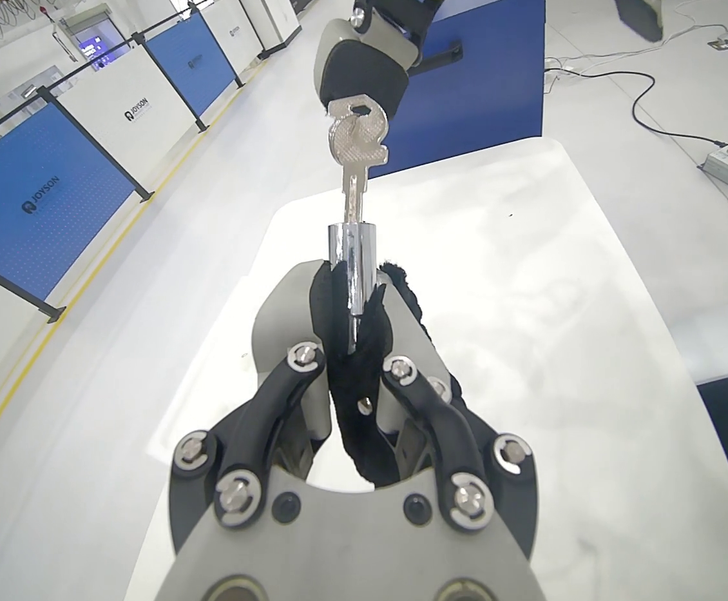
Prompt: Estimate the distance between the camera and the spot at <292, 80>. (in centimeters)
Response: 367.4 centimeters.

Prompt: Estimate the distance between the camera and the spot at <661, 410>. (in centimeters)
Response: 26.9 centimeters.

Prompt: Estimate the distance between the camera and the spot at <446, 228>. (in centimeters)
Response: 50.2 centimeters.

